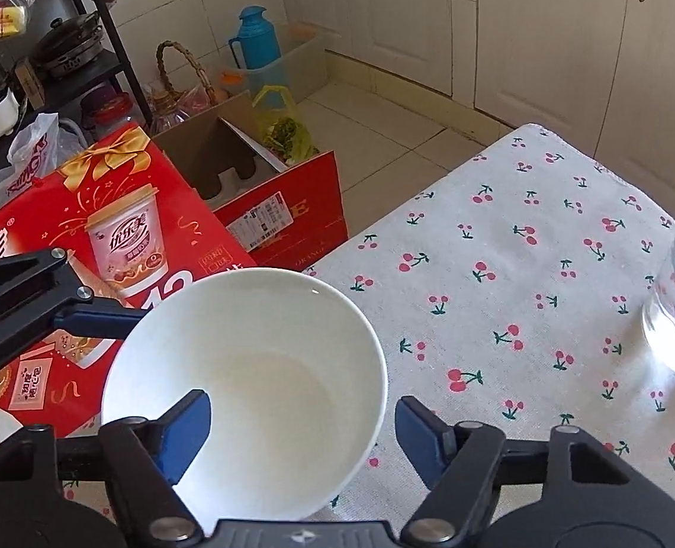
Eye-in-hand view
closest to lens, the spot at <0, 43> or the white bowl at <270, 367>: the white bowl at <270, 367>
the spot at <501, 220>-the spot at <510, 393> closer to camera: the spot at <510, 393>
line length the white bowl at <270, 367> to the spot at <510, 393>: 11.7 cm
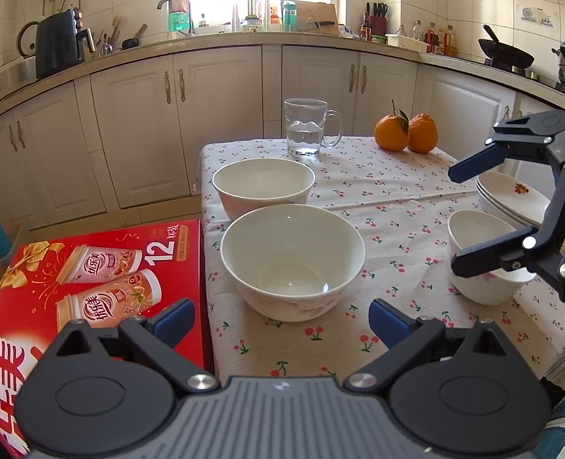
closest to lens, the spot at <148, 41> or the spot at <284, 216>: the spot at <284, 216>
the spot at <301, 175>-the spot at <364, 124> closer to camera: the spot at <301, 175>
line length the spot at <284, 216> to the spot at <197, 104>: 103.2 cm
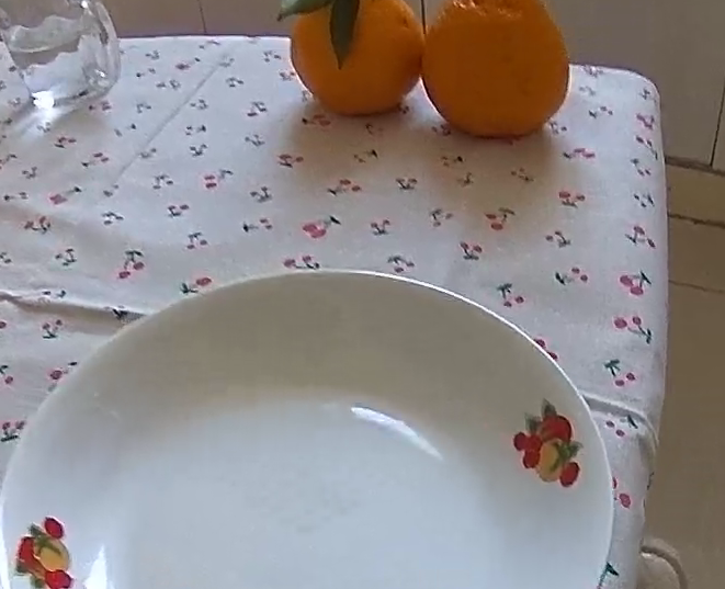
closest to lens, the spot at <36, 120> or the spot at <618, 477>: the spot at <618, 477>
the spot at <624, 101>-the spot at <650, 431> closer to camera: the spot at <650, 431>
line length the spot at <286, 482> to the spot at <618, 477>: 11.9 cm
